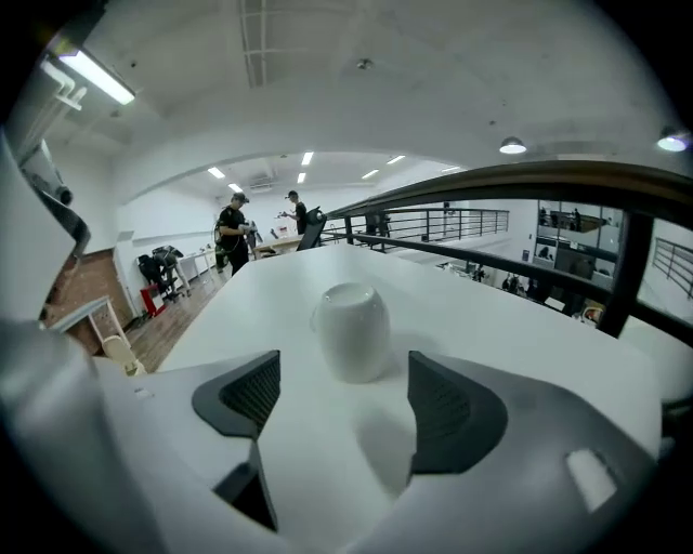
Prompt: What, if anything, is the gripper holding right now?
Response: The gripper isn't holding anything; its jaws are open.

Prompt: What's the depth of point (271, 131) in this frame, in cm? Answer in JSON.
Response: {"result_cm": 186.5}

Prompt: Camera distance of point (329, 280), in cm? Answer in JSON.
Response: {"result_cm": 43.6}

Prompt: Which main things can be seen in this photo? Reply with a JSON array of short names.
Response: ["white cup", "white table", "gripper jaws", "black railing", "people", "ceiling lights", "wooden floor"]

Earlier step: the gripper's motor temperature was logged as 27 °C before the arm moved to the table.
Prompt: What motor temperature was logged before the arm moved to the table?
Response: 27 °C

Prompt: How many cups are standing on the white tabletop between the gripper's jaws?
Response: Just one

